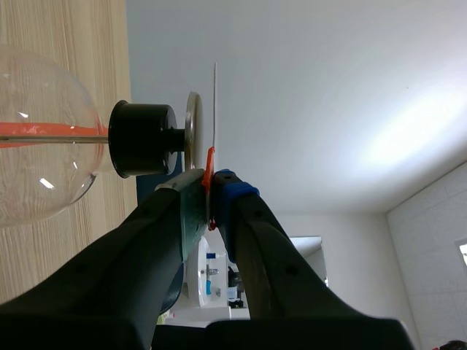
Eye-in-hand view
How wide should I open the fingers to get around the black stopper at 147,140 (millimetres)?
35 mm.

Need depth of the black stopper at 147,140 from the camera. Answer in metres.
0.13 m.

